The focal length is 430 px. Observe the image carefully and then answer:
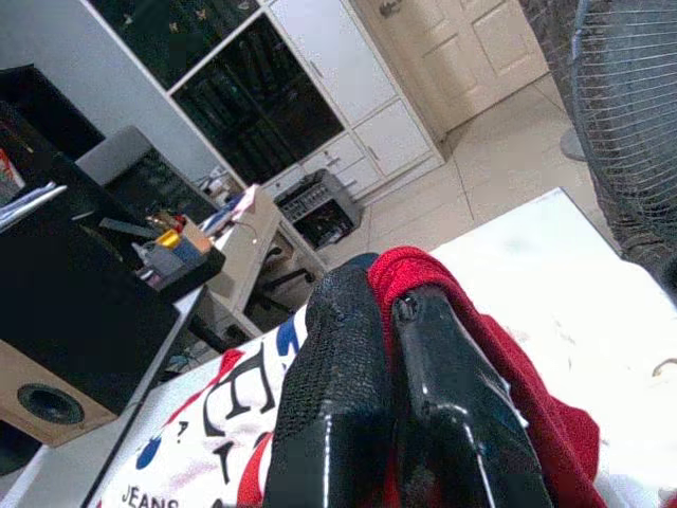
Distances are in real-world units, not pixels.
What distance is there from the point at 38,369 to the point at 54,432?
188 mm

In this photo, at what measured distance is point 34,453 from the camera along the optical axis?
2.874 ft

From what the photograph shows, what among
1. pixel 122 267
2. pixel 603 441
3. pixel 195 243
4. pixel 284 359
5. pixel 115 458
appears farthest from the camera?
pixel 195 243

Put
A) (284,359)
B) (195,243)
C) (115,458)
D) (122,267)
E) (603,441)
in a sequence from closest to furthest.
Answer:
(284,359)
(603,441)
(115,458)
(122,267)
(195,243)

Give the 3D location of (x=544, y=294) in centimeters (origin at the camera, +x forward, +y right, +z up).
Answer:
(33.9, 16.1, -3.1)

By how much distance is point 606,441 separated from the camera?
0.235 metres

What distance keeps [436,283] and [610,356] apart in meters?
0.262

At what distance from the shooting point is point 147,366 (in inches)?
33.15

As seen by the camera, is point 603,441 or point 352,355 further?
point 603,441

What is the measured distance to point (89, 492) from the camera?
632 mm

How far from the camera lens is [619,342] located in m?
0.287

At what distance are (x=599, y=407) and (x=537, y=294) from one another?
0.104 metres

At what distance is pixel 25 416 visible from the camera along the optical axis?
2.611 feet

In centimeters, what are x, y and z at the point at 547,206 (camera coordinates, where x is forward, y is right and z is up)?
(46.8, 22.5, 5.3)

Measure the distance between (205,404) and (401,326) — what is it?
11.7 centimetres

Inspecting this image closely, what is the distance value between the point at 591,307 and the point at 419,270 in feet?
0.992

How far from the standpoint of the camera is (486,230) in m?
0.508

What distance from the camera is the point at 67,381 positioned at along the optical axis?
71.9cm

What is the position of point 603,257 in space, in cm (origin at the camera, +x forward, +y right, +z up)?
(36.8, 22.6, -0.2)

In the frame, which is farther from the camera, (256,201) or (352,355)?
(256,201)

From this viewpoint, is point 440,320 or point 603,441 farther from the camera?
point 603,441

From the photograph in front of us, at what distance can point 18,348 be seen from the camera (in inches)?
26.57

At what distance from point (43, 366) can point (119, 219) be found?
487 millimetres
